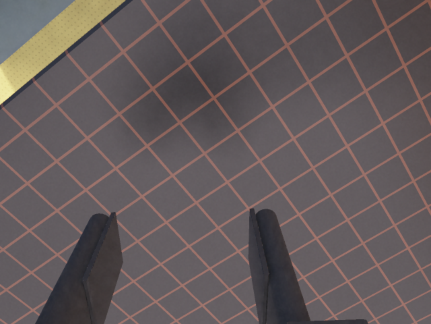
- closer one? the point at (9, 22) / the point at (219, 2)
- the point at (219, 2)
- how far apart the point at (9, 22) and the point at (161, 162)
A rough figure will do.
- 542 mm
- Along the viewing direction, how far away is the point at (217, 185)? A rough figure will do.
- 197 mm
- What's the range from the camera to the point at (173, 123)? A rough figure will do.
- 181 mm
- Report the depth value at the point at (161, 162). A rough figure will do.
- 189 mm
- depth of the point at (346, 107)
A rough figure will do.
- 183 mm
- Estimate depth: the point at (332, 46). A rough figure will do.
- 171 mm
